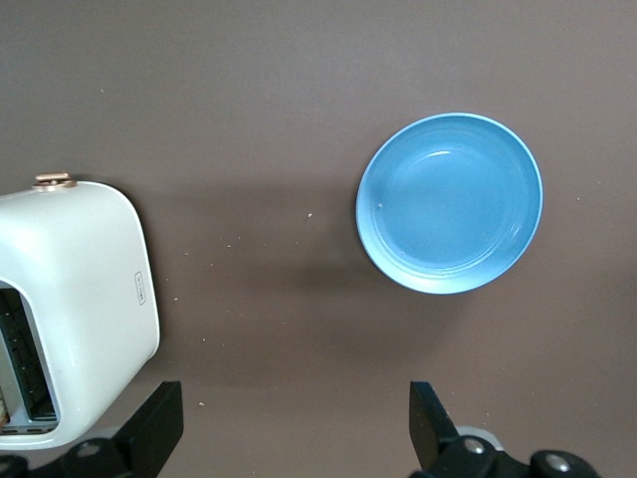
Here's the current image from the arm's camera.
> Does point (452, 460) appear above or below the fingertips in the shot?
In the shot, point (452, 460) is below the fingertips.
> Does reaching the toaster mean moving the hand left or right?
Hmm, left.
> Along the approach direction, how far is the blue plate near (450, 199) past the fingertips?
The blue plate is 0.275 m ahead.
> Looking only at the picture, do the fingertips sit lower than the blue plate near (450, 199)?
Yes.
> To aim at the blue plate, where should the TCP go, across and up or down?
Slide 0.153 m to the right and 0.087 m up.
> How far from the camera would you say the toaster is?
I'd estimate 0.330 m.
